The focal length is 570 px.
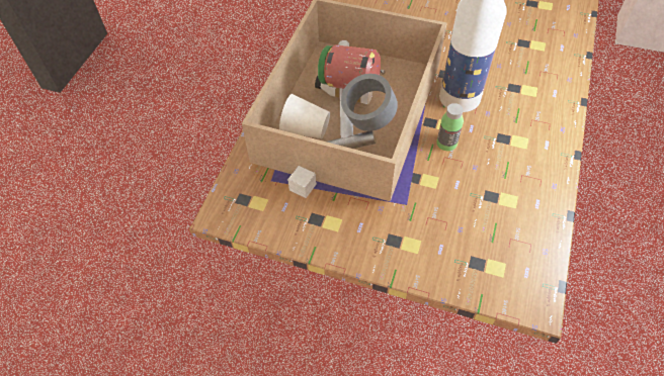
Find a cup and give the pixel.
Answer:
(304, 118)

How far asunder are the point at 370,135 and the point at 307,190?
161 millimetres

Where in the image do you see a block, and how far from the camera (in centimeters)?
(302, 181), 109.0 centimeters

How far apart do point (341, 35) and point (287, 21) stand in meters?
1.617

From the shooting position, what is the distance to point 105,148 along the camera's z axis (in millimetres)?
2402

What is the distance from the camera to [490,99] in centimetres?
126.2

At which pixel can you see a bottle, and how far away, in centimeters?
(474,42), 108.9 centimeters

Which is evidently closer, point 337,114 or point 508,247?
point 508,247

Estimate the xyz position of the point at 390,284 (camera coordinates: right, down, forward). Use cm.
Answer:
(10.3, 17.1, 100.7)

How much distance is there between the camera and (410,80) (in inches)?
50.97

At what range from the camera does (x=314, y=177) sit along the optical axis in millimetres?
1106

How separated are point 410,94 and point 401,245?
38.3cm

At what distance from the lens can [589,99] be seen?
8.274 feet

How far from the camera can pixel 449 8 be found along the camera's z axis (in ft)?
4.737

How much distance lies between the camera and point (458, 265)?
1.028 metres

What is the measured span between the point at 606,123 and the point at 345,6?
162.4 centimetres

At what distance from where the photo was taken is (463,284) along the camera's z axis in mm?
1006

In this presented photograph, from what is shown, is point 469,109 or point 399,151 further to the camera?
point 469,109

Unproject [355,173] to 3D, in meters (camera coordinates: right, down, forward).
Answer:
(0.045, -0.027, 1.073)

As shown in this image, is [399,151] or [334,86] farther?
[334,86]
